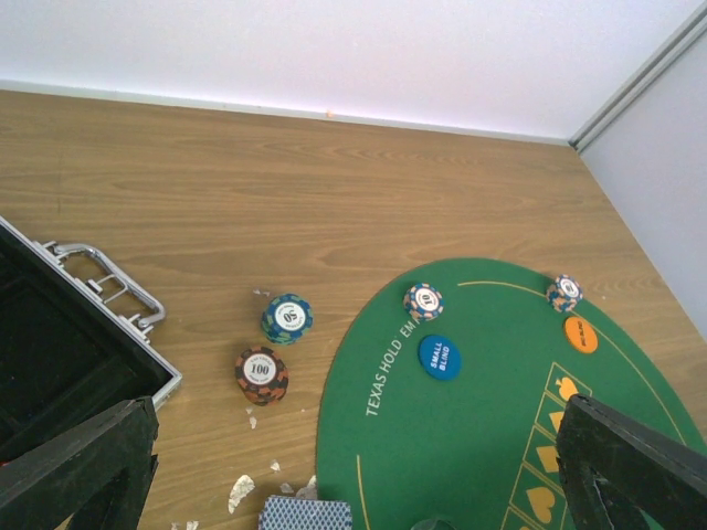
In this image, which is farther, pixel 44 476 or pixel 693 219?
pixel 693 219

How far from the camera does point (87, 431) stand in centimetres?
7.3

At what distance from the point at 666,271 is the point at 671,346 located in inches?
6.92

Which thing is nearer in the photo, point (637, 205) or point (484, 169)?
point (484, 169)

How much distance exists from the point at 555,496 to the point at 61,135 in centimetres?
61.1

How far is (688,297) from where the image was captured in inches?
27.18

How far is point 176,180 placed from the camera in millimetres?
458

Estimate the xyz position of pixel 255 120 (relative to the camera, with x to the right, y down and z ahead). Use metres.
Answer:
(-0.122, -0.189, 0.548)

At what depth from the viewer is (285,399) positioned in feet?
1.24

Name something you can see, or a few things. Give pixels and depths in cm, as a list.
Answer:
- orange token (579,332): 54.3 cm
- case (66,353): 32.4 cm
- card deck (306,513): 31.2 cm
- blue token (440,357): 44.9 cm

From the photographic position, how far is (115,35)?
45.9cm

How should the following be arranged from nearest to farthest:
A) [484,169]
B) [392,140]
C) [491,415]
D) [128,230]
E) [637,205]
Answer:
[128,230] < [491,415] < [392,140] < [484,169] < [637,205]

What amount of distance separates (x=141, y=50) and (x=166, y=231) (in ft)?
0.73

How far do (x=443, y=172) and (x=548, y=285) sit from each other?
213 mm

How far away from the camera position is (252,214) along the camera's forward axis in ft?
1.54

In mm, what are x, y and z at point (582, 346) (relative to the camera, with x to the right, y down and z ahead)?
(285, 95, 532)

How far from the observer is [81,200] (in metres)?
0.41

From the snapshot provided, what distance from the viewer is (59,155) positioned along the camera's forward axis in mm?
426
